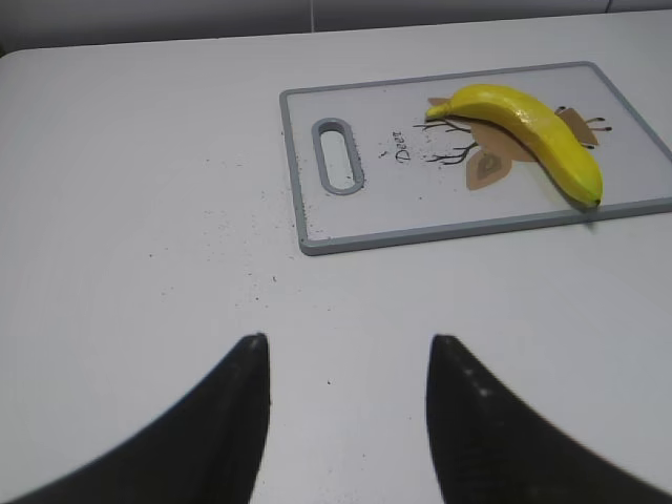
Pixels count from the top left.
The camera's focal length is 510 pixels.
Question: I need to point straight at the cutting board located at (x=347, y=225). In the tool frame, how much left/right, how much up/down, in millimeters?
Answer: right: 3 mm, down: 72 mm

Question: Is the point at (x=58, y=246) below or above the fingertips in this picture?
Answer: above

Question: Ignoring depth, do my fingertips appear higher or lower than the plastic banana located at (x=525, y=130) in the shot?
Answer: lower

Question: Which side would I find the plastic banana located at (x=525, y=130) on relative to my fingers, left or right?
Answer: right

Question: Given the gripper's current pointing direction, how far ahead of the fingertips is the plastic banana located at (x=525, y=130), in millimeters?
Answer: 388 mm

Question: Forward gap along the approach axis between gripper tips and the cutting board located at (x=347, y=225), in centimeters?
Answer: 31.5 cm

